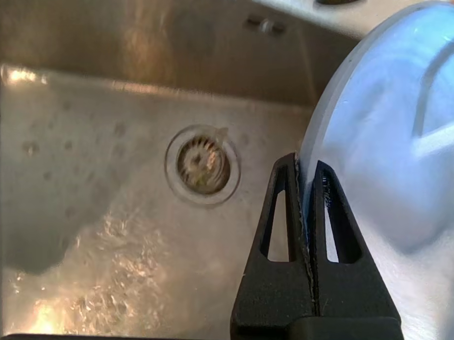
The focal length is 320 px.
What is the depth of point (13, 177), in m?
0.33
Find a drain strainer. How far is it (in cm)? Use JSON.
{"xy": [201, 155], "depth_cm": 45.7}
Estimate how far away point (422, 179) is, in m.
0.19
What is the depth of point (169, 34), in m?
0.32
